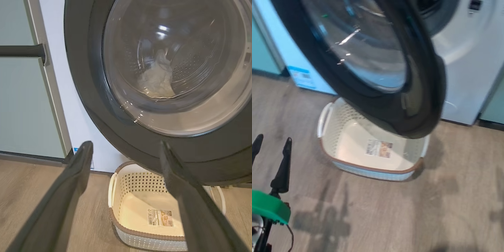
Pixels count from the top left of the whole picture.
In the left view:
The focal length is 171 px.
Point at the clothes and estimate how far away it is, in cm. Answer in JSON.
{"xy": [157, 80], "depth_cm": 47.1}
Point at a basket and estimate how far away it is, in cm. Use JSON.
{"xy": [141, 175], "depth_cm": 60.7}
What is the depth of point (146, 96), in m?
0.502
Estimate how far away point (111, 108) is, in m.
0.486
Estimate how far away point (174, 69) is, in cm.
44.6
